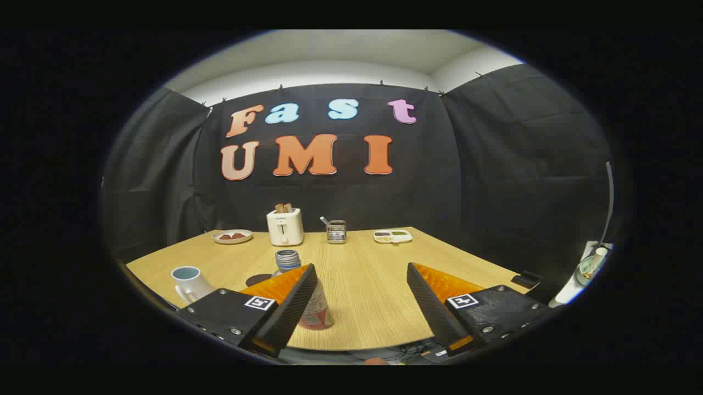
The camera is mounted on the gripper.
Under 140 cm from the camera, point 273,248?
yes
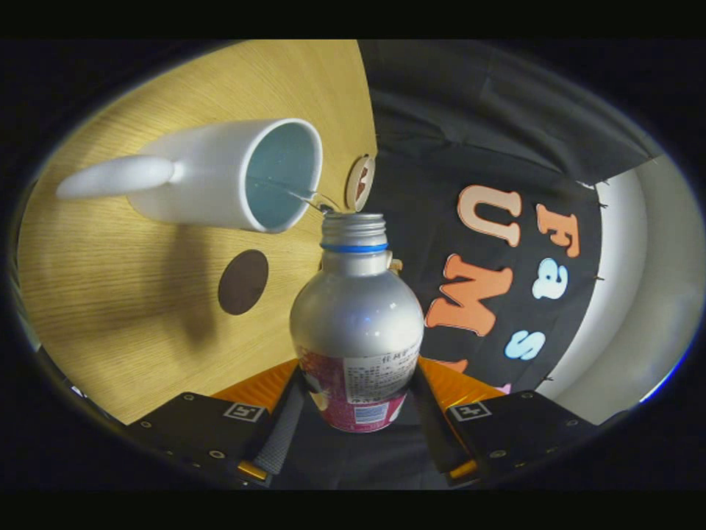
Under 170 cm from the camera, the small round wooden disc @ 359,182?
yes
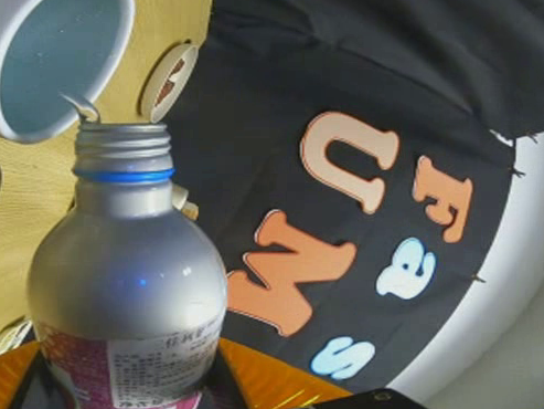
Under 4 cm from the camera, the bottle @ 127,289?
no
